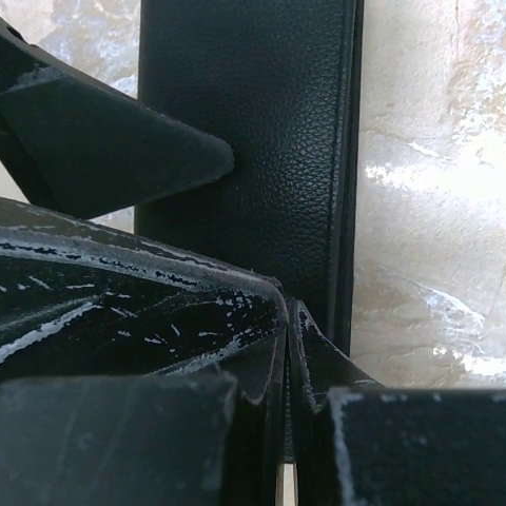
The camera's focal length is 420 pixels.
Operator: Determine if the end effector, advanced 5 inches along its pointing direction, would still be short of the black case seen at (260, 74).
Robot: no
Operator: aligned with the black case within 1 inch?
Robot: no
